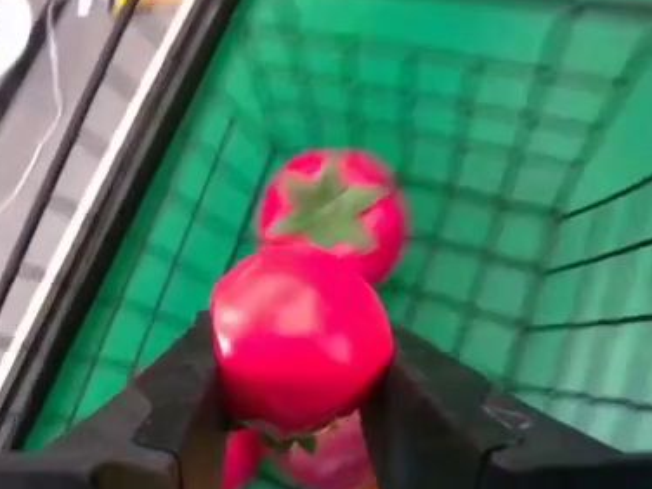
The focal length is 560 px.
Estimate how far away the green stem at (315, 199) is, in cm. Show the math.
Actual size ≈ 3.8 cm
Opposite edges: (281, 190), (365, 213)
Apparent size = √((365 − 281)² + (213 − 190)²) = 87 px
Distance = focal length × actual size / apparent size = 560 × 3.8 / 87 = 24.5 cm
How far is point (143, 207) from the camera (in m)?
0.34
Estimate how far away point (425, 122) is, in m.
0.30
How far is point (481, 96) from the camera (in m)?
0.29
